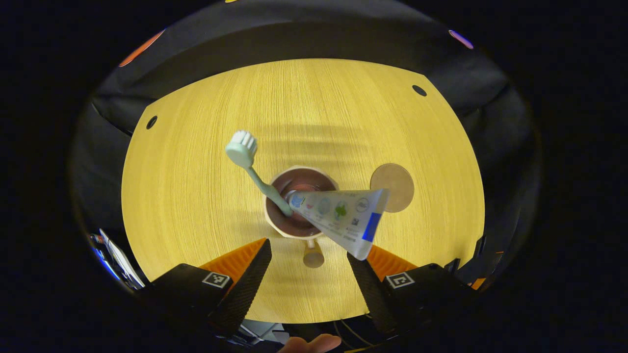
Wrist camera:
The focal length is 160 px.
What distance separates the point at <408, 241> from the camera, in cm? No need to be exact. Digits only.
26
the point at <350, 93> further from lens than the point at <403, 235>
Yes
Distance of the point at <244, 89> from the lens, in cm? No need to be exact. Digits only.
30
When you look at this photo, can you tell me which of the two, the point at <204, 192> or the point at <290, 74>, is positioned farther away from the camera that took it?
point at <290, 74>
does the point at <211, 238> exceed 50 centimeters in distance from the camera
No
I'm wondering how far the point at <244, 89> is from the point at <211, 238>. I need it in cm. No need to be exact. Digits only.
39
